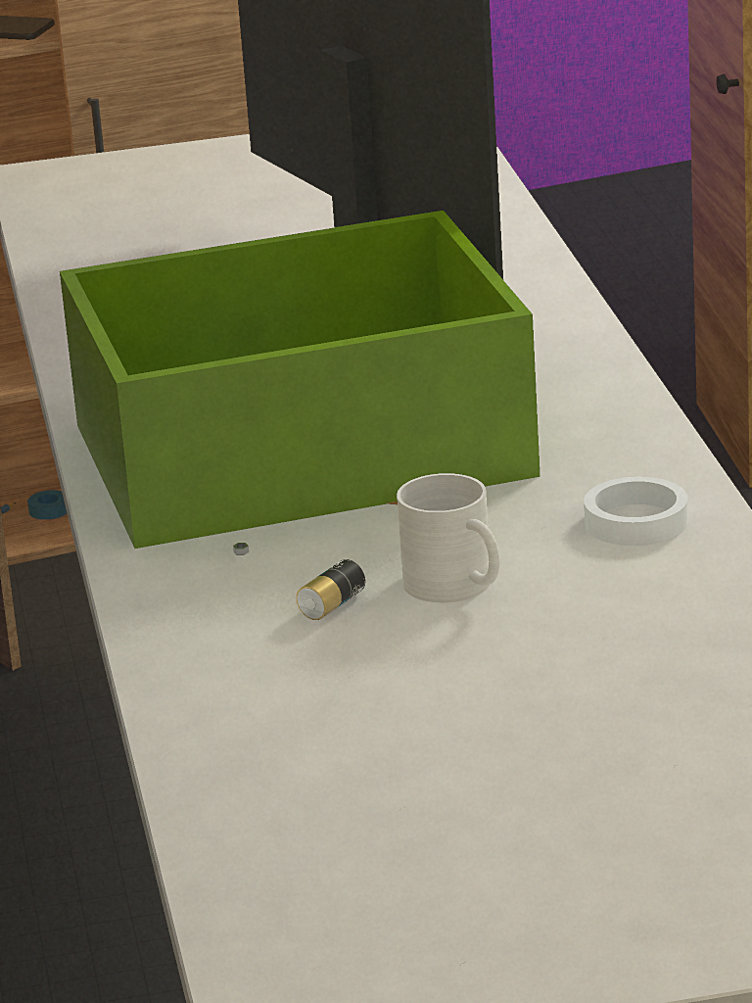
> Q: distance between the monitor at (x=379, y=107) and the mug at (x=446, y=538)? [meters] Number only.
0.72
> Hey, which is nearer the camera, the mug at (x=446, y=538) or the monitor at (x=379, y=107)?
mug
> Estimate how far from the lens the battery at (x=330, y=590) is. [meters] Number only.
2.82
